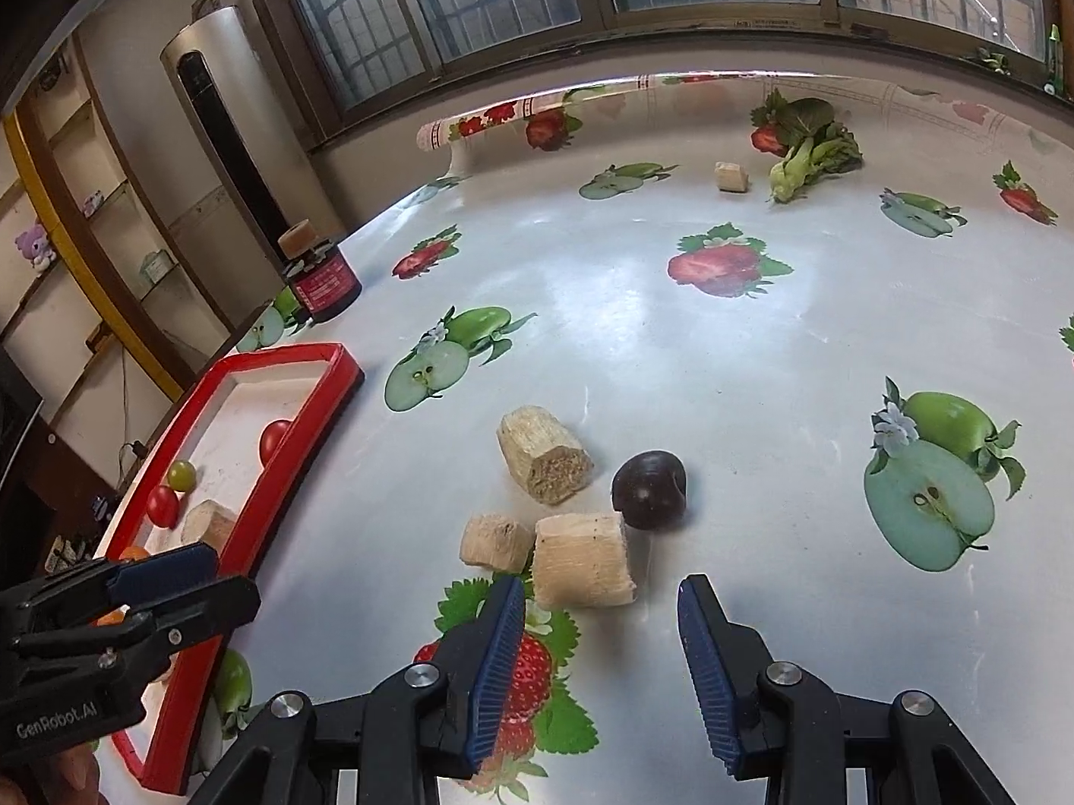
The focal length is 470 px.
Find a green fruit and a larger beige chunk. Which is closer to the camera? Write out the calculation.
Green fruit: at (929, 503), depth: about 14.7 cm
Larger beige chunk: at (549, 462), depth: about 17.3 cm
Comparison: 14.7 < 17.3
Closer: green fruit
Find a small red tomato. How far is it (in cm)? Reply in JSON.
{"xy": [275, 431], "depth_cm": 22.4}
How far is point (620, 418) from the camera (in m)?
0.206
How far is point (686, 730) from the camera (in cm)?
12.8
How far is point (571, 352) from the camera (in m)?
0.240
